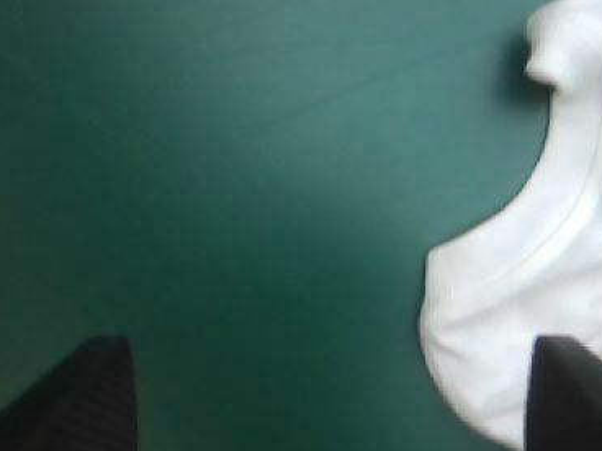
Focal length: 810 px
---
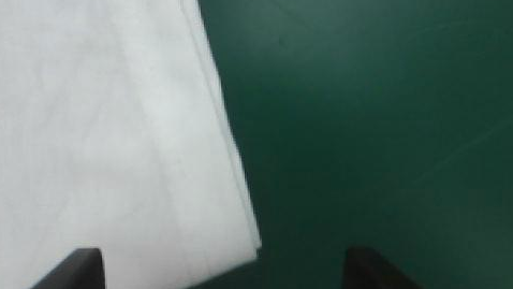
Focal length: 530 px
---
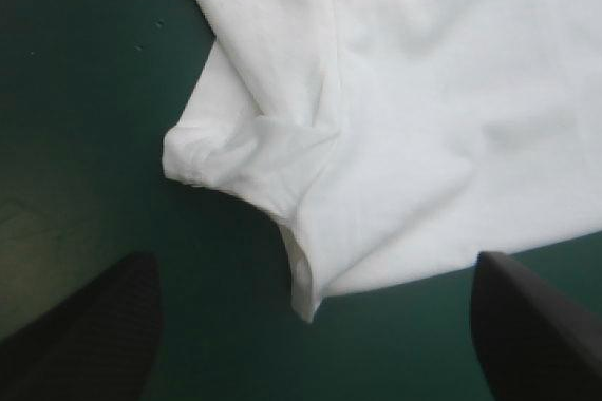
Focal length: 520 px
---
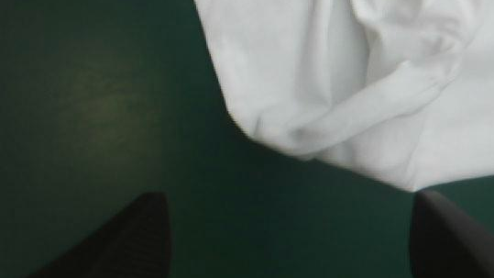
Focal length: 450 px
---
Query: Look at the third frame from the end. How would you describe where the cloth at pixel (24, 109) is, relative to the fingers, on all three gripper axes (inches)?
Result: It needs 2.5 inches left, 1.0 inches up and 2.2 inches forward.
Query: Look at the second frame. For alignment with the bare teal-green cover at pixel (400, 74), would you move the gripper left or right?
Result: Looks like right.
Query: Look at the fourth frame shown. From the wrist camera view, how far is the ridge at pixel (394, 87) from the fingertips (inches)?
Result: The ridge at pixel (394, 87) is 4.3 inches away.
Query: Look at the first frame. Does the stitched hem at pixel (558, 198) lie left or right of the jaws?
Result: Confirmed: right.
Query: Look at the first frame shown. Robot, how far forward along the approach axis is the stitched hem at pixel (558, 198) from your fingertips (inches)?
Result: I'd say 7.2 inches.
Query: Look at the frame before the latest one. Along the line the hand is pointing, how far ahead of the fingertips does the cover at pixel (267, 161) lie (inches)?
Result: Close to 3.5 inches.
